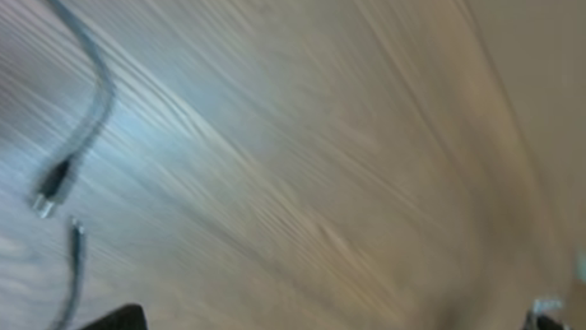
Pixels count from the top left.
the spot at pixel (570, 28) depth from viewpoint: 50.7cm
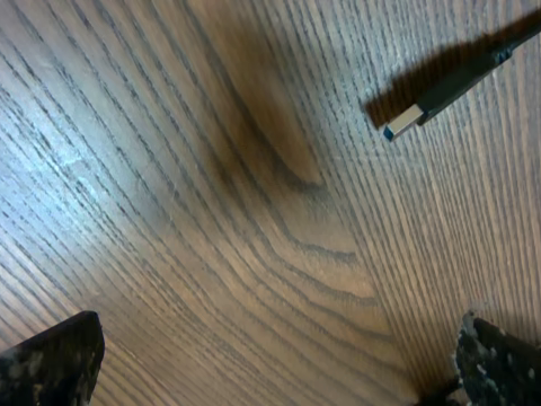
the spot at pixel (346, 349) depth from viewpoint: 19.3cm
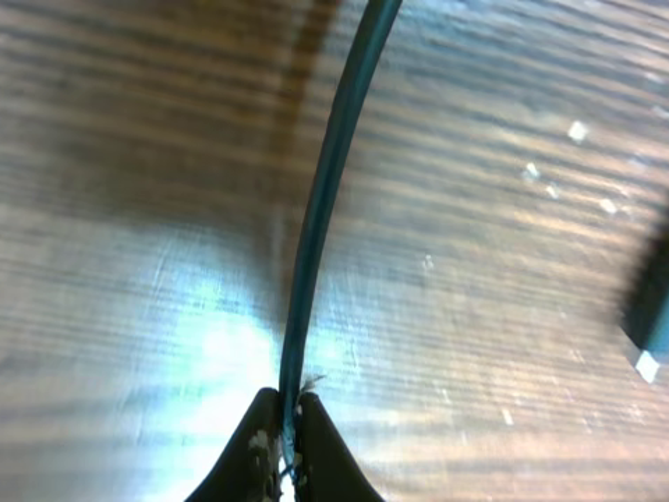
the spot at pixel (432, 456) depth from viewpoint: 13.8cm
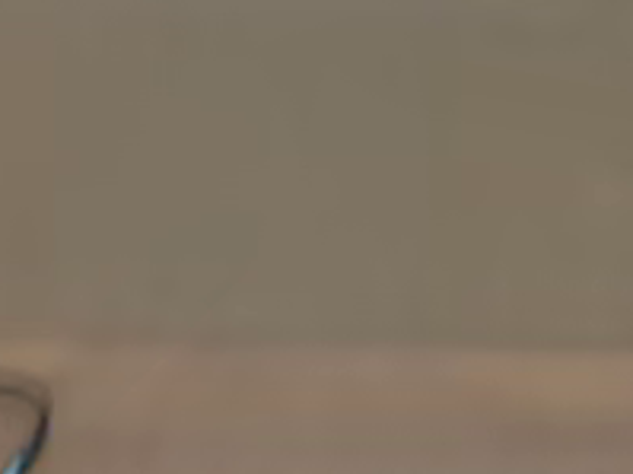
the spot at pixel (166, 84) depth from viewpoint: 60.3cm
